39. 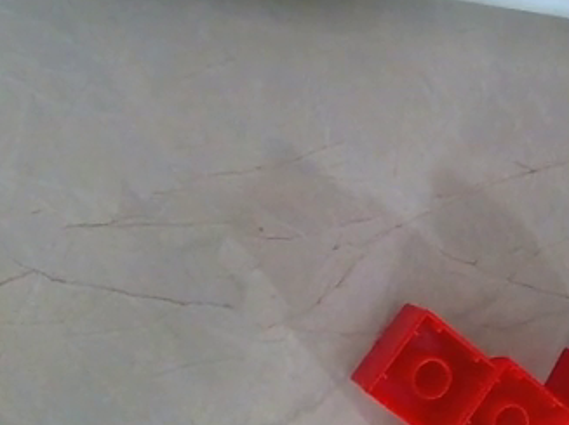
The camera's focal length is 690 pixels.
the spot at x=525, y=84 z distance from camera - 23.5 cm
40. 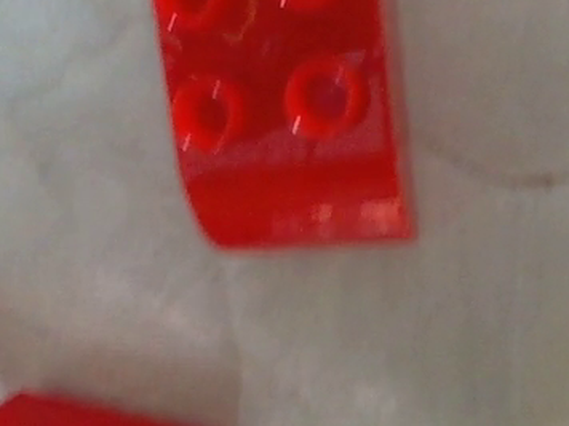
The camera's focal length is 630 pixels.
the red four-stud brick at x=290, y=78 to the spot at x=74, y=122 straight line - 5.3 cm
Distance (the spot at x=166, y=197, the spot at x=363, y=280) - 3.8 cm
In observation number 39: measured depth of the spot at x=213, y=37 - 21.9 cm
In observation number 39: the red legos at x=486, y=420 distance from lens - 20.9 cm
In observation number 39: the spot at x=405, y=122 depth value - 22.8 cm
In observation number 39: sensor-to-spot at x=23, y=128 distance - 21.0 cm
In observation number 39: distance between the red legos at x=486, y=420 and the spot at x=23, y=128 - 16.7 cm
